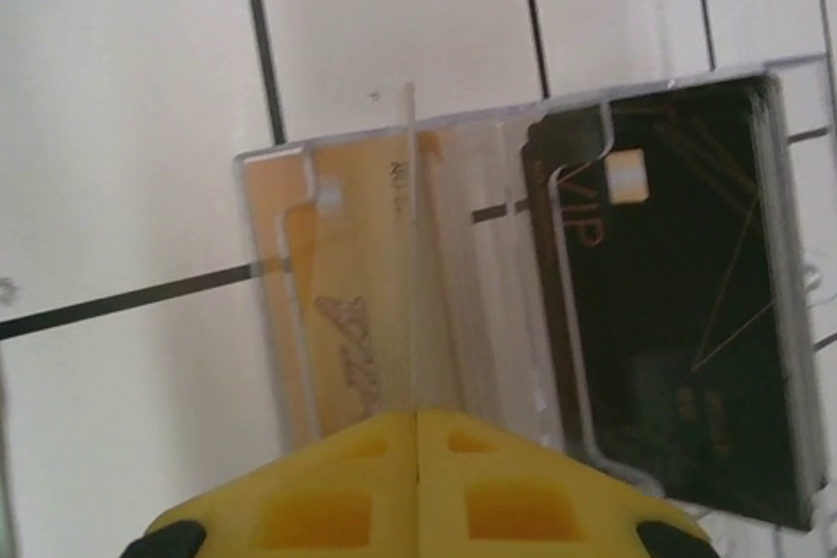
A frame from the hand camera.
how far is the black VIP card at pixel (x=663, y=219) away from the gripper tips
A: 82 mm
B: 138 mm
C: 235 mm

A

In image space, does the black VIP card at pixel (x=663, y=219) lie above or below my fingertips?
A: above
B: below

A

